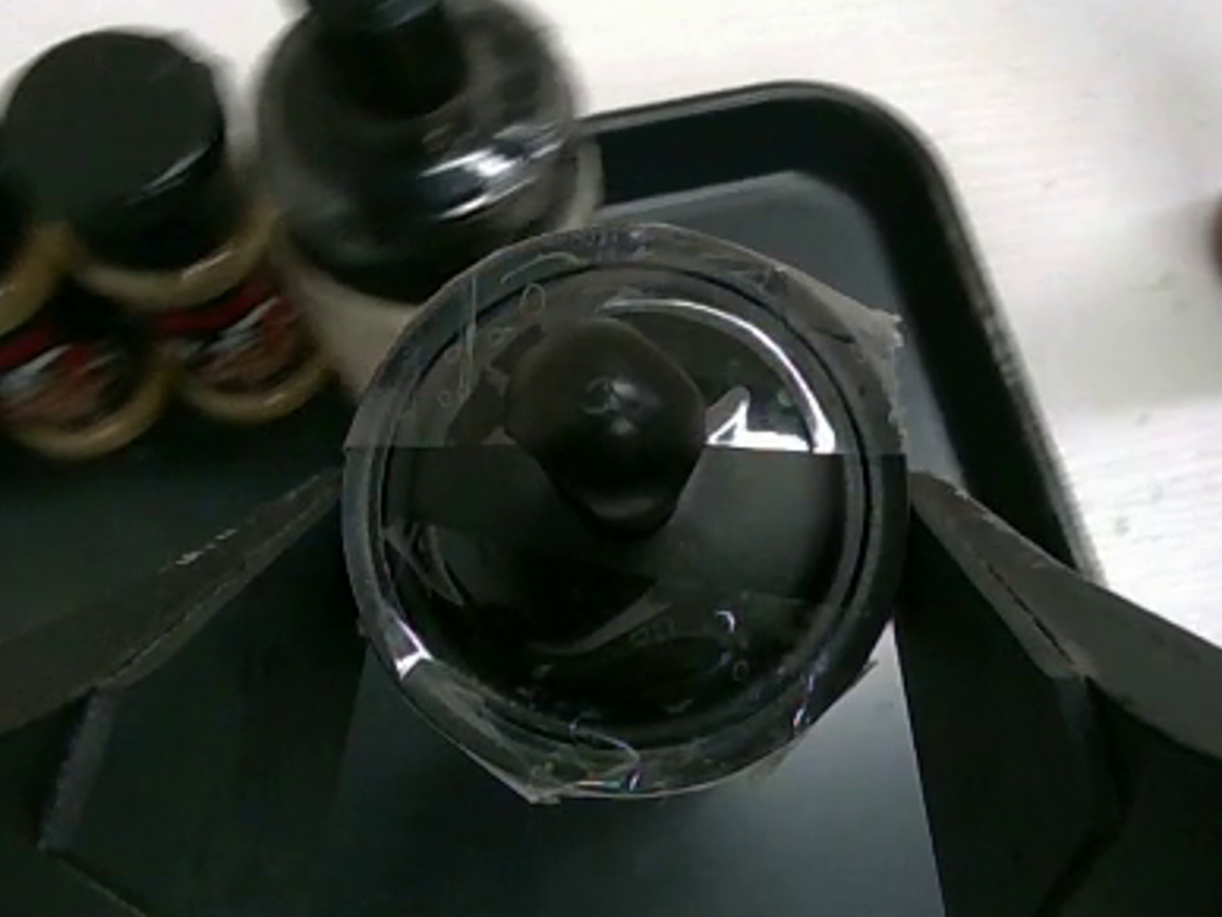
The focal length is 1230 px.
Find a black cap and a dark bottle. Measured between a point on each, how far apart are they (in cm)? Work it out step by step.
Black cap: pixel (108, 133), depth ≈ 21.0 cm
Dark bottle: pixel (423, 149), depth ≈ 19.8 cm
Difference in the image plane ≈ 5.7 cm
Depth difference = 21.0 − 19.8 = 1.2 cm
Straight-line distance = √(difference in the image plane² + depth difference²) = √(5.7² + 1.2²) = 5.8 cm
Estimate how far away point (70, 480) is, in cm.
29.3
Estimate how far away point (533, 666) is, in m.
0.126
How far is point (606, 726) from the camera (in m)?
0.125
